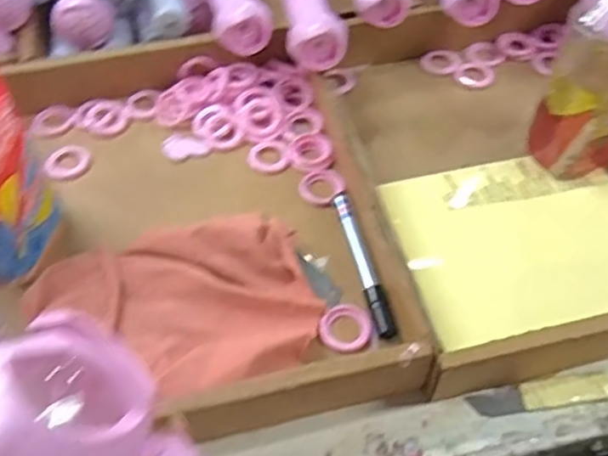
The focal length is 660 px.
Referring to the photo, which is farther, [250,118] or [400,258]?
[250,118]

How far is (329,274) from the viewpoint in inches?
20.67

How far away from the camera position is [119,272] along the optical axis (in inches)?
19.63

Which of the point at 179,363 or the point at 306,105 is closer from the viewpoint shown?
the point at 179,363

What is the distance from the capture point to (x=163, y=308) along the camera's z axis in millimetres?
482

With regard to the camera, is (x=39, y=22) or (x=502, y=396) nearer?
(x=502, y=396)

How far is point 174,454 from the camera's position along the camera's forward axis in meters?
0.278

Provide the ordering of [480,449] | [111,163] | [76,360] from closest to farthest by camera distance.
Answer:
[76,360], [480,449], [111,163]

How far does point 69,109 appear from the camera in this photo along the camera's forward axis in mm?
645

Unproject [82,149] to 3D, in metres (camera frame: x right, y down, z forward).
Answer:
(-0.203, -0.072, 0.605)

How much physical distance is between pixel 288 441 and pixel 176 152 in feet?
0.930

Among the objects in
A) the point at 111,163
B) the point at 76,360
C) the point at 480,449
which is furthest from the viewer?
the point at 111,163

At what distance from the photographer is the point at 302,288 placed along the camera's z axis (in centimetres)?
50.1

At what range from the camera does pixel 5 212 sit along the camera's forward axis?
1.550 ft

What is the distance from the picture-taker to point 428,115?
62.8 centimetres

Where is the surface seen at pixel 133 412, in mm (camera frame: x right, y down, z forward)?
(-69, 75, 268)

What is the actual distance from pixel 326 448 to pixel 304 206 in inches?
8.09

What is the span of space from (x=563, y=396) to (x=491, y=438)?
0.062 meters

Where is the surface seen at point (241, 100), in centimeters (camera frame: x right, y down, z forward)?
(-6.0, -12.3, 63.5)

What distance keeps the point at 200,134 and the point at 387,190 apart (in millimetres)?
185

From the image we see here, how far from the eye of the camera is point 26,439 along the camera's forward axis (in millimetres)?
229

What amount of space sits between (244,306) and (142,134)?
8.65 inches

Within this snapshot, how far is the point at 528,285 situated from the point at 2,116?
400 mm
